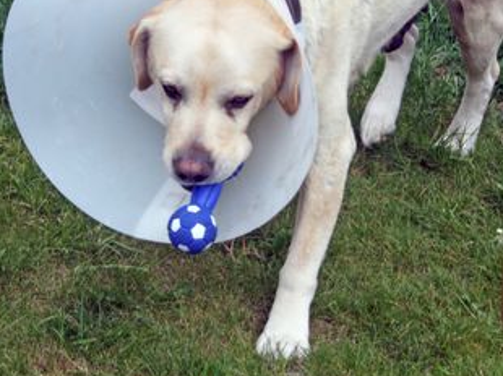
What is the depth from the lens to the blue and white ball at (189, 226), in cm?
308.0
